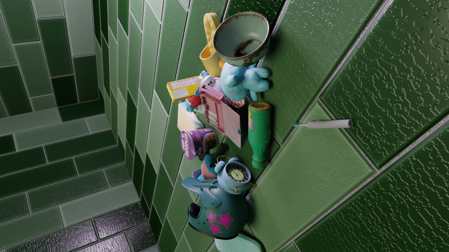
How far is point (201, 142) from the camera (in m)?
1.25
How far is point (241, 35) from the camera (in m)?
0.84
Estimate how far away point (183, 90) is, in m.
1.24
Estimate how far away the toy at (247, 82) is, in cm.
96.5
